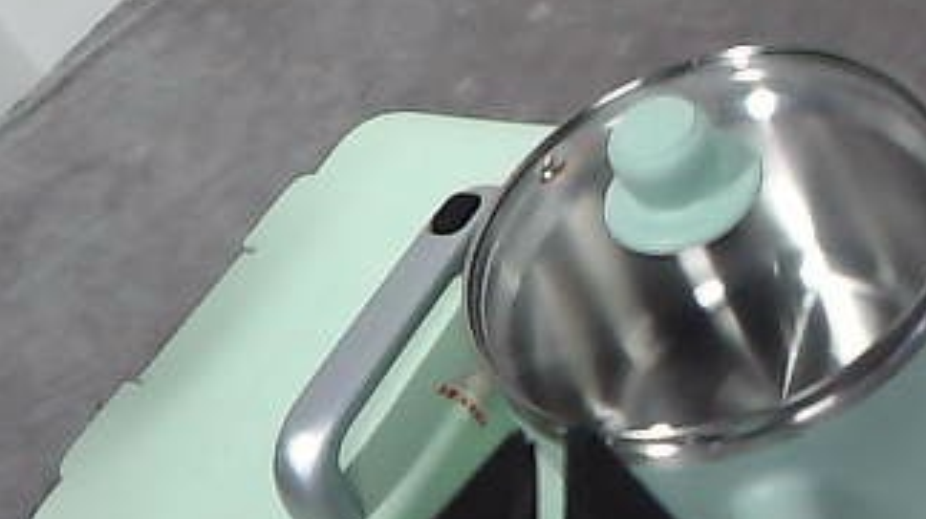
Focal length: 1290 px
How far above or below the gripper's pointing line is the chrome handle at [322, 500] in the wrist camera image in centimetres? 18.5 centimeters down
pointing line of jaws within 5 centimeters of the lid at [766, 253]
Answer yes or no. no
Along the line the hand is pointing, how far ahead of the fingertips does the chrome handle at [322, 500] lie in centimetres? about 25.3 centimeters
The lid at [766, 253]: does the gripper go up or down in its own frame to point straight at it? down
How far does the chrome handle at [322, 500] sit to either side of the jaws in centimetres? 7.4 centimeters to the left
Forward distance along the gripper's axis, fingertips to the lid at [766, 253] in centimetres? about 26.3 centimeters
